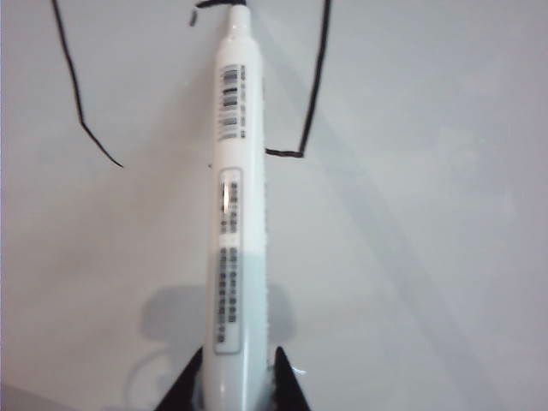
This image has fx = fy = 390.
nearer the camera, the point at (253, 83) or the point at (246, 382) ... point at (246, 382)
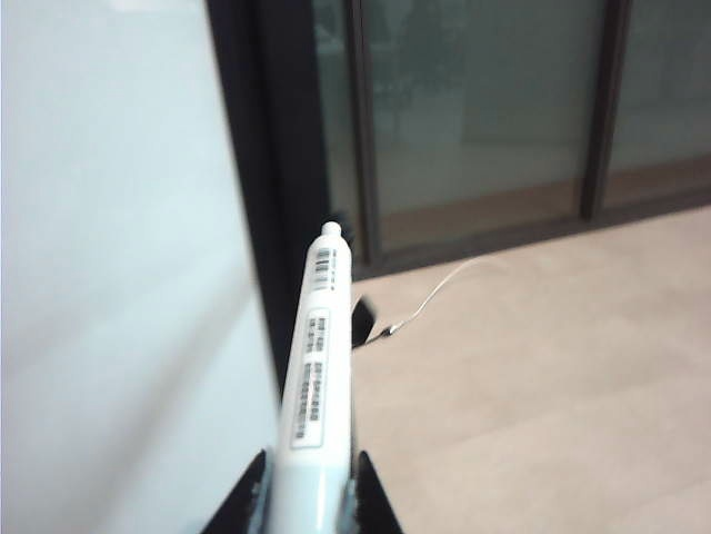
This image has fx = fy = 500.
nearer the camera, the point at (209, 205) or the point at (542, 357) ... point at (209, 205)
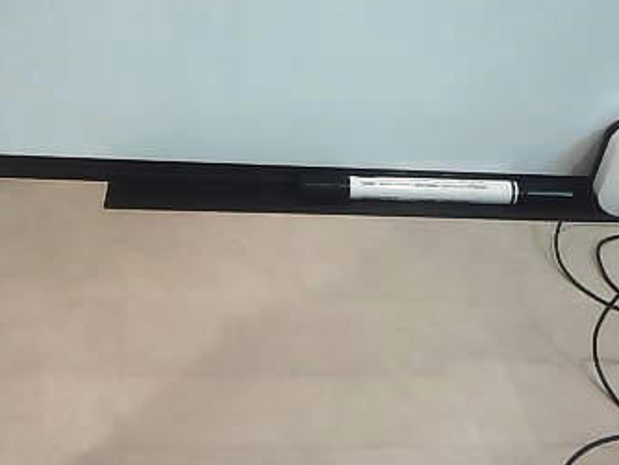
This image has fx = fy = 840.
nearer the camera, the point at (336, 276) or the point at (277, 58) ... point at (277, 58)
